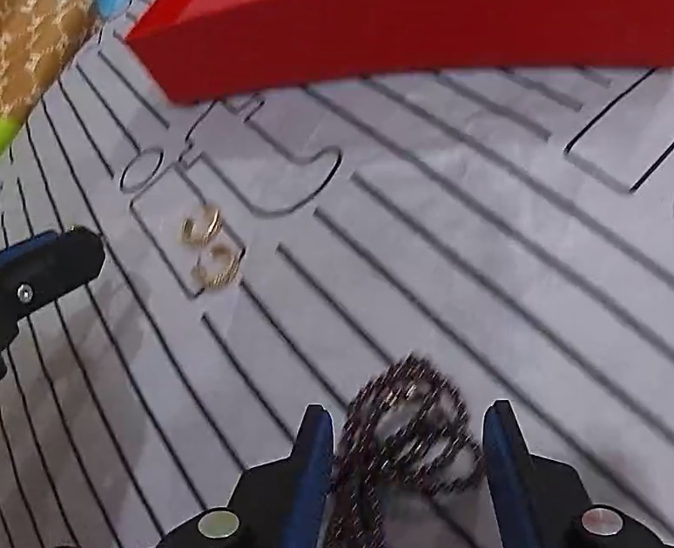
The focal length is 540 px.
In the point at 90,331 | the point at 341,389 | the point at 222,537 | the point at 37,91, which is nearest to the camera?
the point at 222,537

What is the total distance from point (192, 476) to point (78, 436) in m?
0.061

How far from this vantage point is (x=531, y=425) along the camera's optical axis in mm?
134

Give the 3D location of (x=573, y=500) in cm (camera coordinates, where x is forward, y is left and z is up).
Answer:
(7.9, -3.9, -3.8)

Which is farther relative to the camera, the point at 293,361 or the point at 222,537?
the point at 293,361

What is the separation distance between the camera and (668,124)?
16.2cm

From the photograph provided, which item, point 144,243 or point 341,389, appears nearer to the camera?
point 341,389

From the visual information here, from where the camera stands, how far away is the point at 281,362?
17.3cm

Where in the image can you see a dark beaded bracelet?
(403, 452)

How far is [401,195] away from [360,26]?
7.3cm

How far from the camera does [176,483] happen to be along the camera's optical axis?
0.164 metres

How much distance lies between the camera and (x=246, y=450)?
162 millimetres

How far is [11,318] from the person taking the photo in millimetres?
136

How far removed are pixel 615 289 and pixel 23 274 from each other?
175 mm

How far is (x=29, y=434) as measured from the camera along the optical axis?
201 millimetres

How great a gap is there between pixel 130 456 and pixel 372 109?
0.537ft

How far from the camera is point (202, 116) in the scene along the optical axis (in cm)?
26.0

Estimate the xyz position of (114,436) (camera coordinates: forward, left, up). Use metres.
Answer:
(0.183, 0.084, -0.059)
